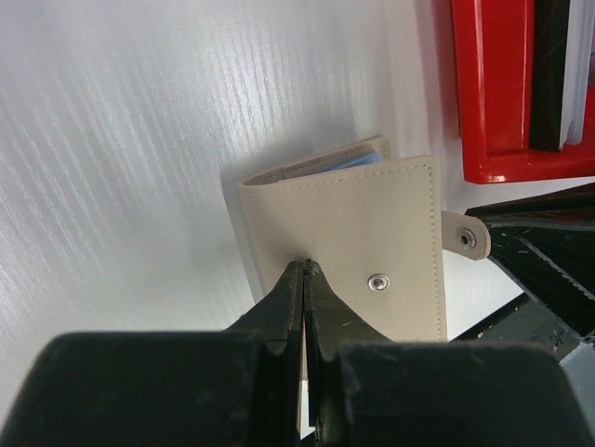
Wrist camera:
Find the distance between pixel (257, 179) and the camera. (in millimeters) It's roughly 153 millimeters from the lens.
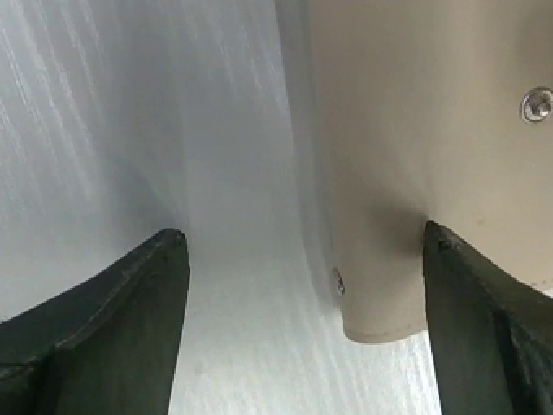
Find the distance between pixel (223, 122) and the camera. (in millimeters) It's roughly 144 millimeters from the lens.
